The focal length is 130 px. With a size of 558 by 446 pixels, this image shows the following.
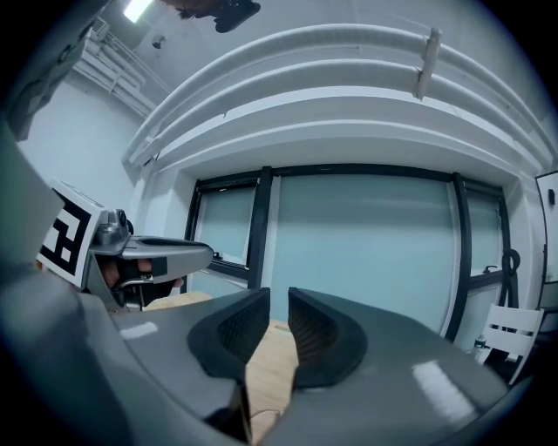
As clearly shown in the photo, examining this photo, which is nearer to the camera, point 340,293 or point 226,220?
point 340,293

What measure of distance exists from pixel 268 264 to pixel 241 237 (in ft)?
1.097

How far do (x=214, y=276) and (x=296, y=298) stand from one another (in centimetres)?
129.7

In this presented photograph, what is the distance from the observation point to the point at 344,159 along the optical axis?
2.729 ft

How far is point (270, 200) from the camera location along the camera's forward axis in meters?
1.074

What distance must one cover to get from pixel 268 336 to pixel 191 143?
160.4cm

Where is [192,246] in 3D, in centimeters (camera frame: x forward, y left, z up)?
(14.5, 10.8, -3.0)

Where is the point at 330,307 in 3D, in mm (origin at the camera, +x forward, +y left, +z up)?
(72, -32, -53)

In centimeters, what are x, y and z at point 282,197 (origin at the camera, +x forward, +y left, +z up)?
(106.5, -3.3, 21.3)

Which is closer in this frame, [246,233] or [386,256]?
[386,256]

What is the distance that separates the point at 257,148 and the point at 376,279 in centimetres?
120.8

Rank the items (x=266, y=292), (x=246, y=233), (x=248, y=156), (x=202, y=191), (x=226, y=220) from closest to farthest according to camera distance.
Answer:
(x=266, y=292)
(x=248, y=156)
(x=246, y=233)
(x=226, y=220)
(x=202, y=191)

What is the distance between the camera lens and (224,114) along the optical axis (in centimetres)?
71.2

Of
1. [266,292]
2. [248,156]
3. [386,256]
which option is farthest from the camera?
[248,156]

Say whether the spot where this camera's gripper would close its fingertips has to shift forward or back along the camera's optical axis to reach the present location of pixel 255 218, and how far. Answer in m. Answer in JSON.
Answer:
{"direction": "forward", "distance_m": 0.887}

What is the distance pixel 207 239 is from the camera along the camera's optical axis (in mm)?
1270

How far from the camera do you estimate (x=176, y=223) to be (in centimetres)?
116.4

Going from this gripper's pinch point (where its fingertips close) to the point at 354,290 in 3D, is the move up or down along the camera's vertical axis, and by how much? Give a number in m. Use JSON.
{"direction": "down", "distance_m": 0.408}

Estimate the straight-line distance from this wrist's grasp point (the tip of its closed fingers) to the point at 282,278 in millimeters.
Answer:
927

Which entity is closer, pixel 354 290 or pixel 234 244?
pixel 354 290

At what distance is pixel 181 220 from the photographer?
122.2 cm

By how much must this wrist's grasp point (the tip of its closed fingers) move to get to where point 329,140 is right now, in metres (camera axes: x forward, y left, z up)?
(0.574, -0.308, 0.548)

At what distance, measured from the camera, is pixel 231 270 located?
3.378 feet

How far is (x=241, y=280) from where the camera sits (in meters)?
1.020

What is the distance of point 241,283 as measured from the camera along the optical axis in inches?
40.08

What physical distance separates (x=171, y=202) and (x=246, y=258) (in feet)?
3.138

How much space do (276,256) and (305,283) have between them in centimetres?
29.6
